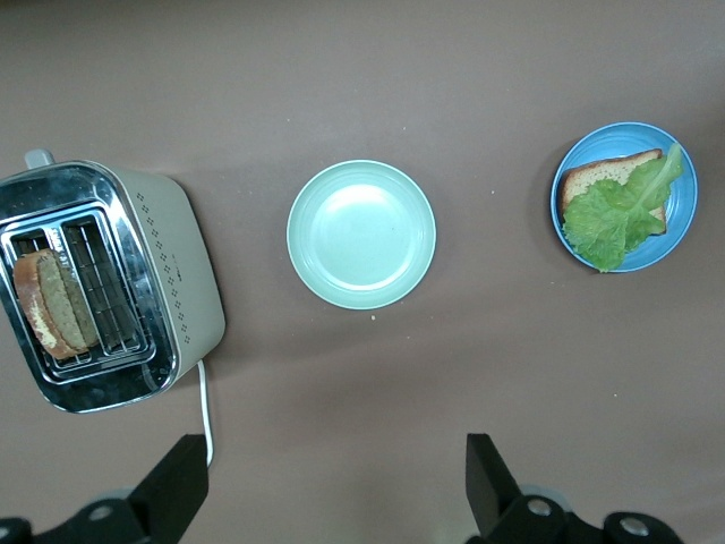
Is it false that the lettuce sits left of the photo's centre?
A. no
B. yes
=> B
If every pixel's x is replaced by the image width minus x, which side of the lettuce does the toaster land on, left or right?
A. right
B. left
=> A
After flipping this image so left swaps with right, is the toaster on the left or right?
A. left
B. right
=> B
